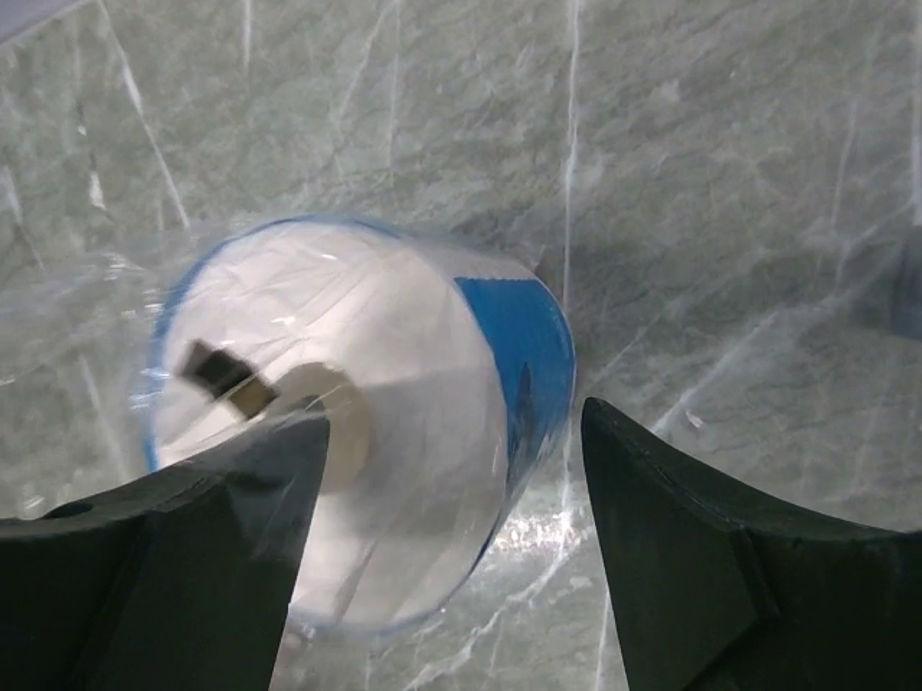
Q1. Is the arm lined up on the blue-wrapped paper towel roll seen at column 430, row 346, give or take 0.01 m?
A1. No

